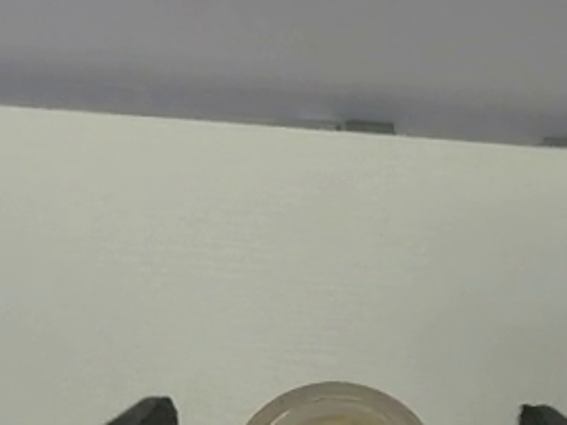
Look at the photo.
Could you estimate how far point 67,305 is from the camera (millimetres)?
372 millimetres
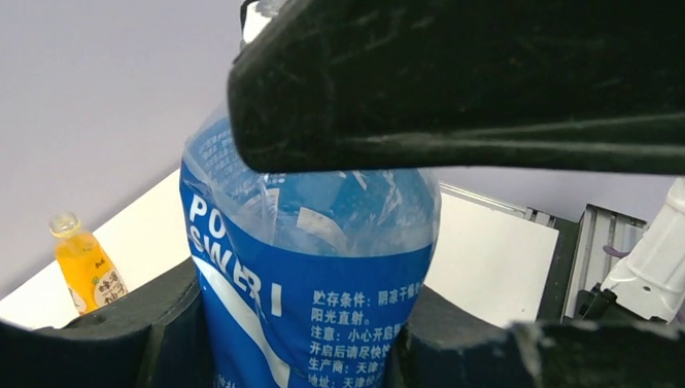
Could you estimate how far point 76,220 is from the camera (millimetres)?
490 millimetres
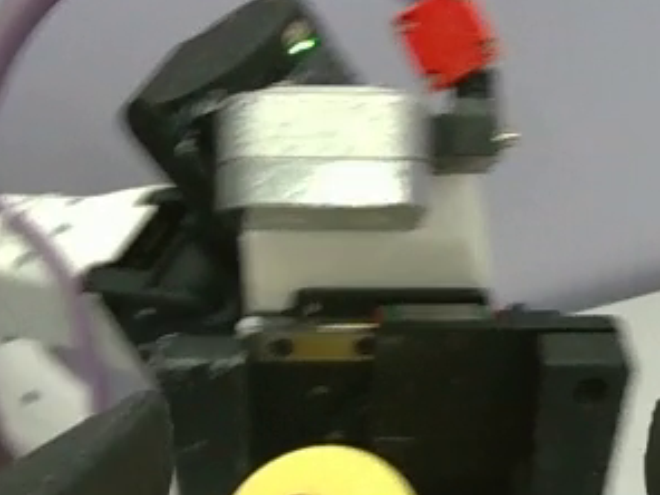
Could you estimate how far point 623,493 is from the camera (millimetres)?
695 millimetres
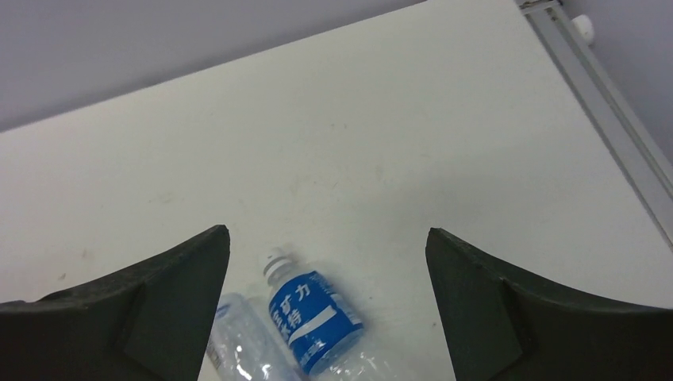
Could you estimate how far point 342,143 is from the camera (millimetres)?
423 millimetres
